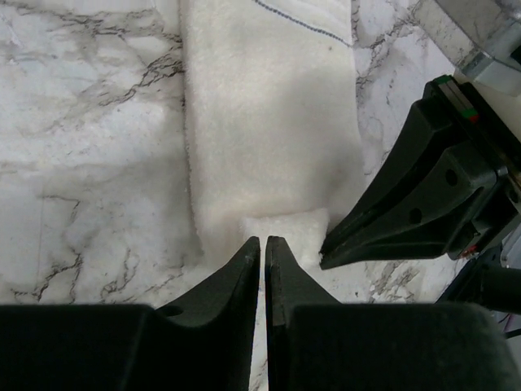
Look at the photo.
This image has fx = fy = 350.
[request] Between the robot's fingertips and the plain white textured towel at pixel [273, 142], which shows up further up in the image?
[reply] the plain white textured towel at pixel [273, 142]
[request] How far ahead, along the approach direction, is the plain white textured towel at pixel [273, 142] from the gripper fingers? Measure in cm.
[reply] around 10.3 cm
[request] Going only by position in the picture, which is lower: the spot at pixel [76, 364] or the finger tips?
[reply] the spot at pixel [76, 364]
